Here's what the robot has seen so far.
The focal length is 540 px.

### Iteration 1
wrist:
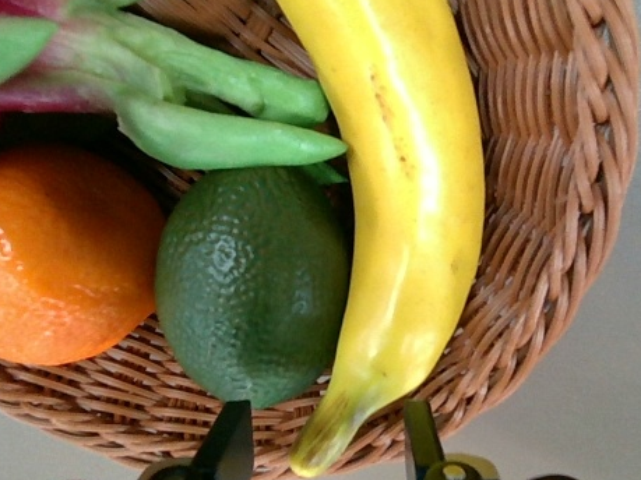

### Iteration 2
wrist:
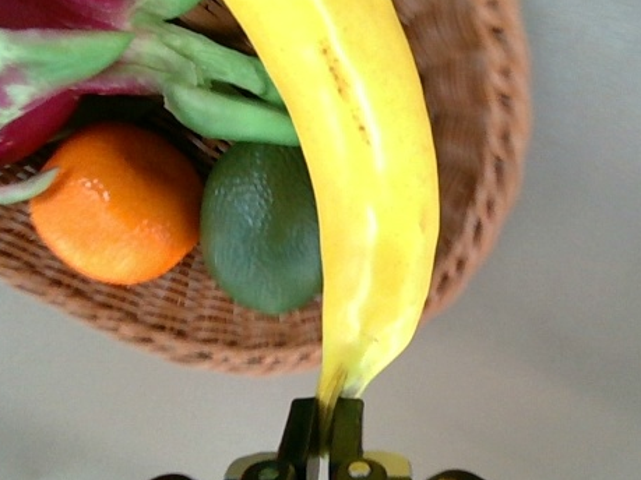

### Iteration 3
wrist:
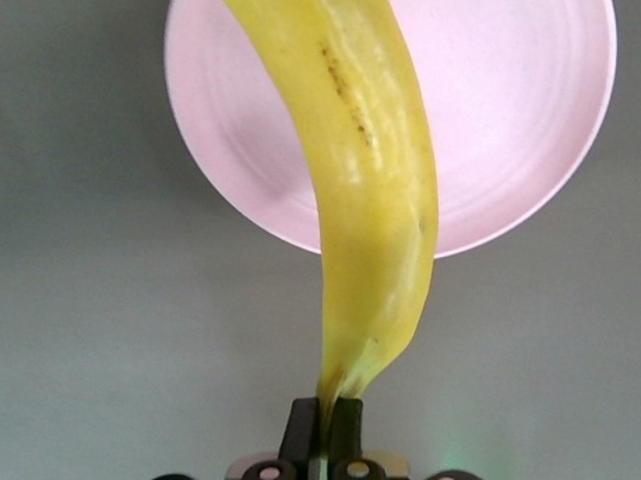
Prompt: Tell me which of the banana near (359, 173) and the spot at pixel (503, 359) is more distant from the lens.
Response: the spot at pixel (503, 359)

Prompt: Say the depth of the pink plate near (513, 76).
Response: about 24.4 cm

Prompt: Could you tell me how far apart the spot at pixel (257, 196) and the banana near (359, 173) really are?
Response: about 16.0 cm

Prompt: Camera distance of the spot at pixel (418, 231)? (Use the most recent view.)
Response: about 14.2 cm

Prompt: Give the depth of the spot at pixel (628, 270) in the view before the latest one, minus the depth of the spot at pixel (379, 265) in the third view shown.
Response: 14.3 cm

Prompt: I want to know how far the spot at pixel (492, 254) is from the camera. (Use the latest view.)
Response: about 32.5 cm

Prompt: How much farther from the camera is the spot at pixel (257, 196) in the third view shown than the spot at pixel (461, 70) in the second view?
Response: 8.6 cm

